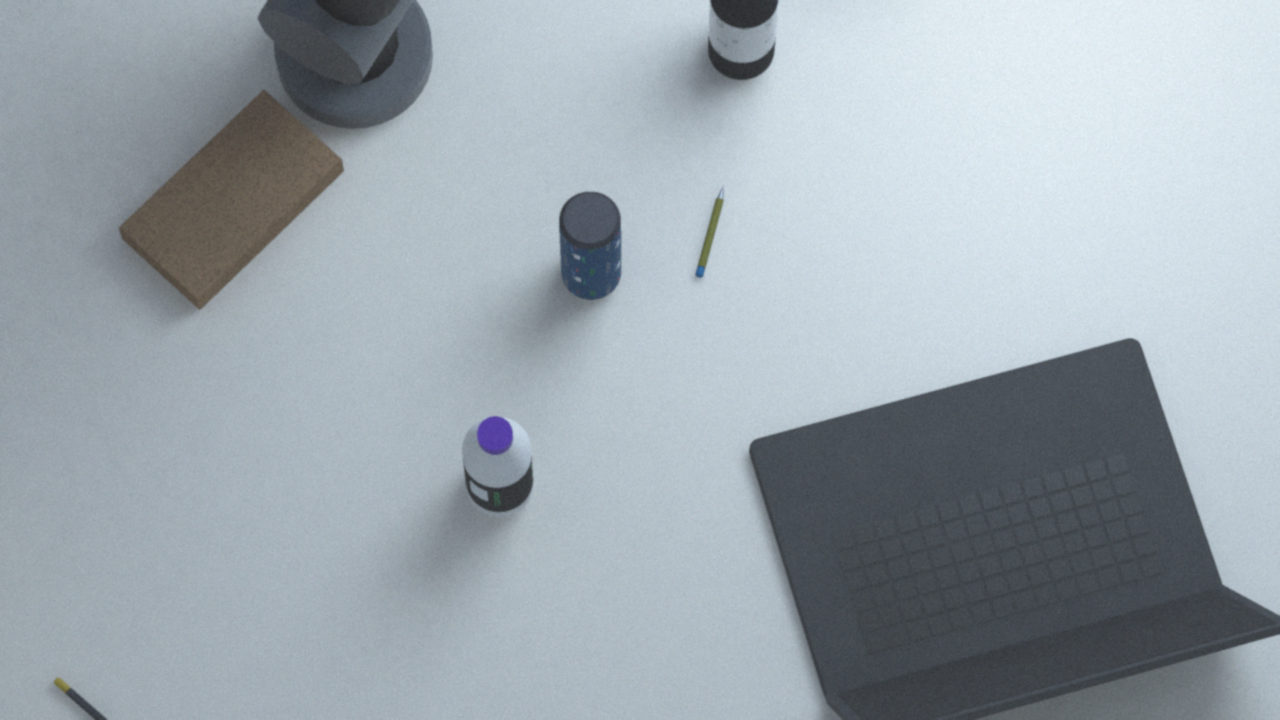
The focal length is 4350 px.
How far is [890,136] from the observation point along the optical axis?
3.87 meters

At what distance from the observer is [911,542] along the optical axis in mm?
3729

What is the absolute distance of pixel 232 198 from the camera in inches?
150.10

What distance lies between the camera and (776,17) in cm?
380.3

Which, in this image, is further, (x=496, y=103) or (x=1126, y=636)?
(x=496, y=103)

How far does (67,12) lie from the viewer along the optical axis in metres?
3.90

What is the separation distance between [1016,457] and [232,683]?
2.298 feet

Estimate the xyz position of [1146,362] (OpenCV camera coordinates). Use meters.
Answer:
(0.441, 0.002, 3.785)

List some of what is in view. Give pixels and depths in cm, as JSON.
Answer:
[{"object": "pen", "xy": [710, 234], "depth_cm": 382.7}, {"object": "box", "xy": [231, 199], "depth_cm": 381.2}]

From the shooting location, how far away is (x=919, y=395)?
3.77 m

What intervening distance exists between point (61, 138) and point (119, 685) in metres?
0.51

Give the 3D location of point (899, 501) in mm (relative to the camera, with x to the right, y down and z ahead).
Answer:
(223, 122, 3742)

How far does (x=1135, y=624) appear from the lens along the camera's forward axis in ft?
11.96

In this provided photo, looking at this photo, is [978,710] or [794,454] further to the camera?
[794,454]

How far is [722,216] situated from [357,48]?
1.205 ft

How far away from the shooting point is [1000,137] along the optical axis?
3865 mm

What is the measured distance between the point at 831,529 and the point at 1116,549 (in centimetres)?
24.5
